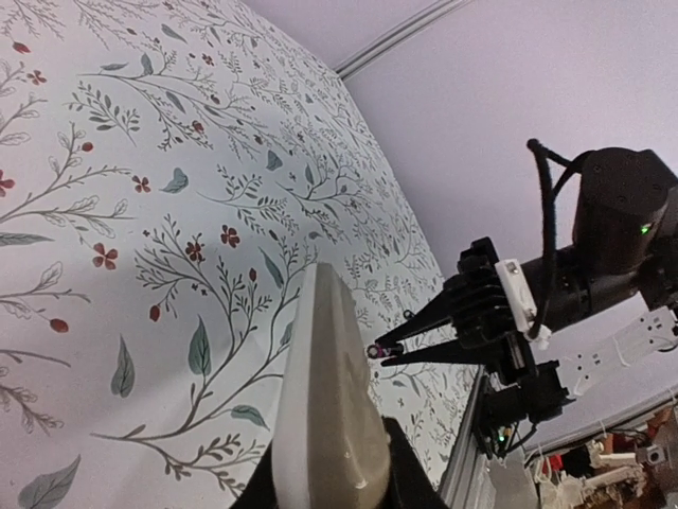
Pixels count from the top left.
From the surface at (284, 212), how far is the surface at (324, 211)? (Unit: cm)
7.4 centimetres

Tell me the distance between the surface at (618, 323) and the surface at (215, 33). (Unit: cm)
87.1 centimetres

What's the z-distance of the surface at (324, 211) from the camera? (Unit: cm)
36.8 centimetres

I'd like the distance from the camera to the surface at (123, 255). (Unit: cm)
15.5 centimetres

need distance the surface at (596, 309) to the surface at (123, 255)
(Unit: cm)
29.6 centimetres

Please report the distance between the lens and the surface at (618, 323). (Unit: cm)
59.2 centimetres

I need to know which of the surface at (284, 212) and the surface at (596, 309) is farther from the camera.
The surface at (284, 212)

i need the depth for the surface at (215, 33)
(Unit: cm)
34.5 centimetres

